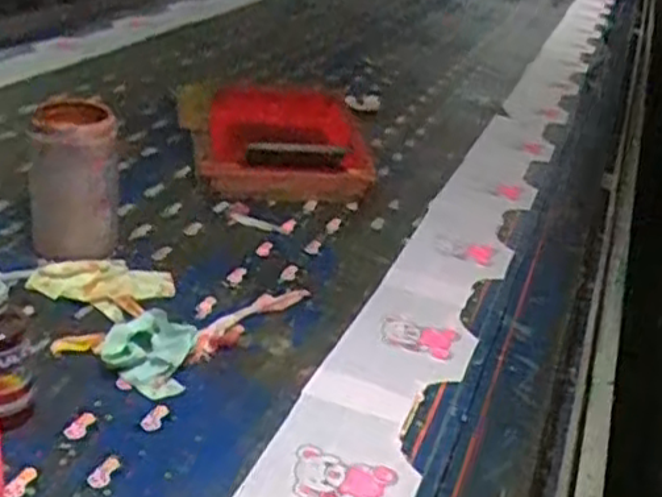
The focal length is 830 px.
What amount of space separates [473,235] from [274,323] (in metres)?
0.44

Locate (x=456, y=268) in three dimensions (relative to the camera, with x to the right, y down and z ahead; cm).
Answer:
(16.3, 2.6, 106.7)

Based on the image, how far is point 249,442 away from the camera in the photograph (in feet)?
2.42

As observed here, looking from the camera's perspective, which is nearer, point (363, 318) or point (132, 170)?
point (363, 318)

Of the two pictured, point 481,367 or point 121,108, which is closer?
point 481,367

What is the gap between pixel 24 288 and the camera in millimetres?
924

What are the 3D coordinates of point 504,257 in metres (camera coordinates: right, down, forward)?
(0.240, 0.013, 1.130)

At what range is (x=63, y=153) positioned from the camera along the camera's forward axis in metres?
0.93

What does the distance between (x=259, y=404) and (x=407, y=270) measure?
0.32 m

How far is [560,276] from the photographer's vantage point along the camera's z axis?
1.14 metres

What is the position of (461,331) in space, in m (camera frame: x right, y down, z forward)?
(0.149, 0.095, 0.941)

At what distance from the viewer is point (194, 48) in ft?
6.79

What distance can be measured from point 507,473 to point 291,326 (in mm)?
300

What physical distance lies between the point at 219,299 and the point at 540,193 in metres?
0.65

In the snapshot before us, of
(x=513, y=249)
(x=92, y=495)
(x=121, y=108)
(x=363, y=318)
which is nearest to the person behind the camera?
(x=92, y=495)

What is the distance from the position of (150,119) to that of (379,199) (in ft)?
2.27

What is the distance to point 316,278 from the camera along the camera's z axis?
1023 mm

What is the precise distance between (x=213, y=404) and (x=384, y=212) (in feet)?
1.76

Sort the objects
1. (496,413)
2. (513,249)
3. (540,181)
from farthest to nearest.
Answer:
(540,181)
(513,249)
(496,413)

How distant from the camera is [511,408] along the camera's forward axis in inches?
32.71

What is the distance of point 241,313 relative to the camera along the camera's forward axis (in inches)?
36.71

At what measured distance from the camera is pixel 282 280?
1.02m

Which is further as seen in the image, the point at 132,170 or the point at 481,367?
the point at 132,170
